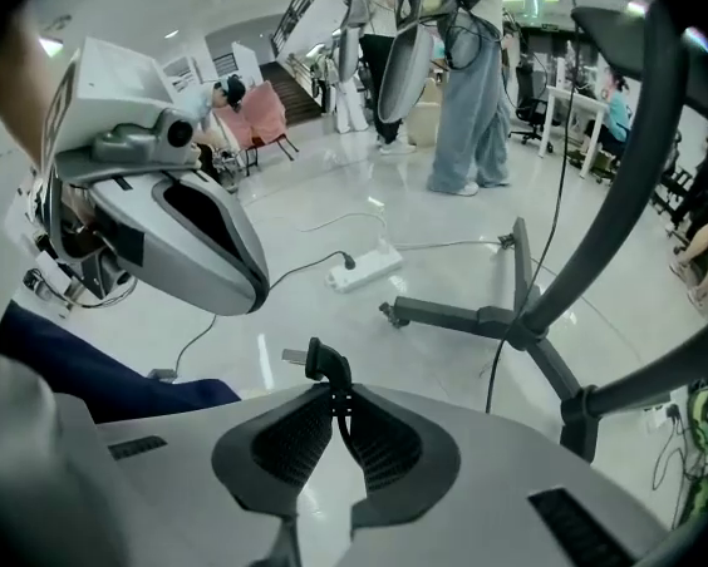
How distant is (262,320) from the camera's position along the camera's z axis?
552 mm

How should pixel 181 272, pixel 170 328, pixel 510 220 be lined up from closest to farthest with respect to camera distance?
pixel 181 272 < pixel 170 328 < pixel 510 220

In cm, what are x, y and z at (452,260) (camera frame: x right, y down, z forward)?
(32.7, -7.8, 59.6)

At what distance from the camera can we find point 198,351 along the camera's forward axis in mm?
503

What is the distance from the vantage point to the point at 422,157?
130.9cm

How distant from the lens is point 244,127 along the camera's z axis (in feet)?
4.766

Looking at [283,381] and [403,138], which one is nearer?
[283,381]

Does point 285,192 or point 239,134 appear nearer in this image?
point 285,192

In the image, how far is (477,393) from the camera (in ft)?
1.134

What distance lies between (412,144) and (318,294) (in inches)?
69.49

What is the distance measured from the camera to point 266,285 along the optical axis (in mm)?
98

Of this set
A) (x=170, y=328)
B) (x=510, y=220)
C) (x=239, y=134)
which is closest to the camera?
(x=170, y=328)

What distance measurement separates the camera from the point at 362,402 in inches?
3.66

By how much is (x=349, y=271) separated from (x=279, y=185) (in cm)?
121.1

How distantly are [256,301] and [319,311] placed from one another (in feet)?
1.510

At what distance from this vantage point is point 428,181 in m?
0.929

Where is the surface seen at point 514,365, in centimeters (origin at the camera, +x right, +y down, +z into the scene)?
(38.6, 19.3, 36.1)

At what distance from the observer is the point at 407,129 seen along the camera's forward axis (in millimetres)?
1496

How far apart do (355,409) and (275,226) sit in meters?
0.974

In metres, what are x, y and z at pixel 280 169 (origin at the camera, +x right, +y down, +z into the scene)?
(-0.720, -1.138, 1.674)

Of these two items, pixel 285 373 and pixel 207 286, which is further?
pixel 285 373

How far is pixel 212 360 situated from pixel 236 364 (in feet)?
0.329

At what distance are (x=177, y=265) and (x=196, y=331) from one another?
28.04 inches
